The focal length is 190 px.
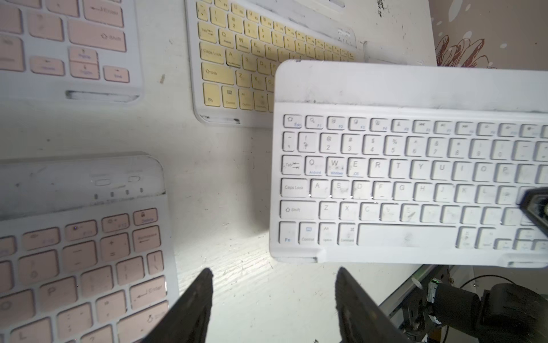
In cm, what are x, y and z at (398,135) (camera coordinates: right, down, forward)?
(9.5, -2.4, 14.5)

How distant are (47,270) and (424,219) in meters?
0.250

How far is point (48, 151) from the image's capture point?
0.368 feet

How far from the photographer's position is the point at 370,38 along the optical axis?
1.107ft

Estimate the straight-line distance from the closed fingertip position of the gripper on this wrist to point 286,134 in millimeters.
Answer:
88

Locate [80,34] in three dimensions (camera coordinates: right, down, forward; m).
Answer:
(-0.122, -0.080, 0.121)

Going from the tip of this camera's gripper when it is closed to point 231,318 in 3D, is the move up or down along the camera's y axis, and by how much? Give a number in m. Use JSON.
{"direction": "down", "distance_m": 0.067}

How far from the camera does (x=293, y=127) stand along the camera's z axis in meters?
0.142

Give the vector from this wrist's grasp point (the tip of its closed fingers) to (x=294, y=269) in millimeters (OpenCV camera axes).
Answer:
(23, 48, 106)

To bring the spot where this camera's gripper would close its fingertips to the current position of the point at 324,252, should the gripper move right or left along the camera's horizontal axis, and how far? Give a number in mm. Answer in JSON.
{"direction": "right", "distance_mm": 41}

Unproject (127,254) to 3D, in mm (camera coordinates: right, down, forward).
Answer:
(-94, 52, 124)

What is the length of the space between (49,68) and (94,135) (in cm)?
4.0

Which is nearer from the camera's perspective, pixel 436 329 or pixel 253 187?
pixel 253 187

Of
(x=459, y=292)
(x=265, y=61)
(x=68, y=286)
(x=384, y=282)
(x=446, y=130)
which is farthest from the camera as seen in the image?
(x=459, y=292)

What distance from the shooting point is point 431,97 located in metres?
0.143

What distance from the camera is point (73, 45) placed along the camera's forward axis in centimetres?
11.9

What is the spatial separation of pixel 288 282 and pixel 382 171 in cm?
13.4

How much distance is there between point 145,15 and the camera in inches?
5.87

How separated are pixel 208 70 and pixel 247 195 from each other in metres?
0.111

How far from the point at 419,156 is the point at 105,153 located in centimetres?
22.7

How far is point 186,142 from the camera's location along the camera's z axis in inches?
6.20

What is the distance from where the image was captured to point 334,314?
22.7 cm

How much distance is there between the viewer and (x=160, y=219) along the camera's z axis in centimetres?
13.7

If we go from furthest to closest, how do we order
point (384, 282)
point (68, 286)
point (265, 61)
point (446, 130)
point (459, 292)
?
point (459, 292) → point (384, 282) → point (265, 61) → point (446, 130) → point (68, 286)

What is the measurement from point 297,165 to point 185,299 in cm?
10.1

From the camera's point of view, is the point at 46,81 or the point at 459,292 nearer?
the point at 46,81
